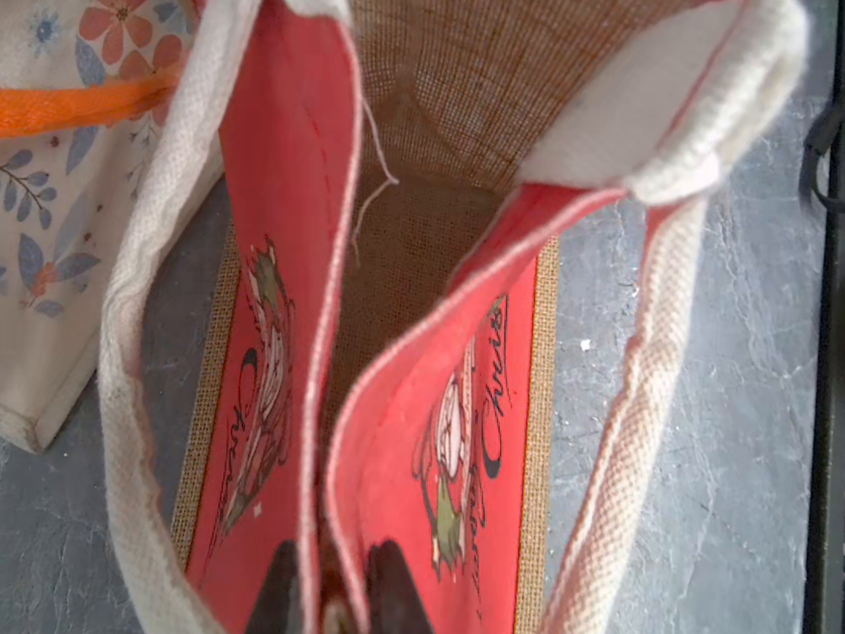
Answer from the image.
Question: How should I move — left/right, up/down — so the gripper aims at the bag near (516, 44)?
Answer: 5.8 centimeters to the right, then 5.9 centimeters up

